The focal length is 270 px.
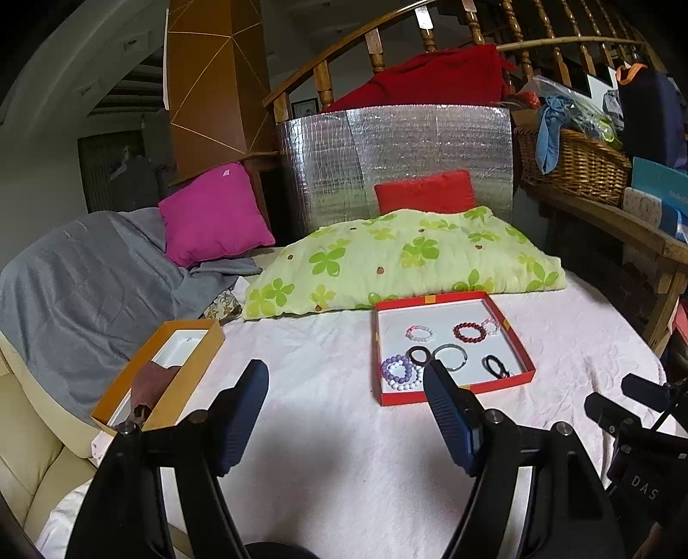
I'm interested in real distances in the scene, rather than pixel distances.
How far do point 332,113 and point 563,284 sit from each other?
3.478ft

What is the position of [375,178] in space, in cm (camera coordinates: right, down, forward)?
(13.6, -50.5, 105.9)

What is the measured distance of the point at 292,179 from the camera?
1109mm

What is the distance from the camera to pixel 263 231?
86.9cm

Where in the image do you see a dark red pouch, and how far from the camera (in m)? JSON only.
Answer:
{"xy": [150, 380], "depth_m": 0.416}

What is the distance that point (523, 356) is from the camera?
0.382 meters

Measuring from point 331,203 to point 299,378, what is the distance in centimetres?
89.4

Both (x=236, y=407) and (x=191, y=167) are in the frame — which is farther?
(x=191, y=167)

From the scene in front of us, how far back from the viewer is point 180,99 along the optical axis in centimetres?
74.5

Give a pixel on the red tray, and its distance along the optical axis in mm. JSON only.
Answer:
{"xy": [399, 397], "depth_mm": 373}

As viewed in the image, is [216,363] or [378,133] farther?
[378,133]

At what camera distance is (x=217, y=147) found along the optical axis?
0.863 metres

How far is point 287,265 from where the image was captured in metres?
0.711

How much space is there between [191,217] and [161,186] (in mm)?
4049

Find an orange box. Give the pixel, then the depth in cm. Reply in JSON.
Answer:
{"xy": [193, 374], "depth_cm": 47.7}

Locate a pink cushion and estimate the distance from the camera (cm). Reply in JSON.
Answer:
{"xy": [211, 211], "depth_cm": 79.8}

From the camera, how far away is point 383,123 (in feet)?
3.013

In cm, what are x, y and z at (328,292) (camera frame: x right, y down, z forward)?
(-3.6, -0.8, 62.9)

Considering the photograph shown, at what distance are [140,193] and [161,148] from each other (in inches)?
35.57

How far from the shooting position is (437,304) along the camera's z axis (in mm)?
587

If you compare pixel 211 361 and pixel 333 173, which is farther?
pixel 333 173
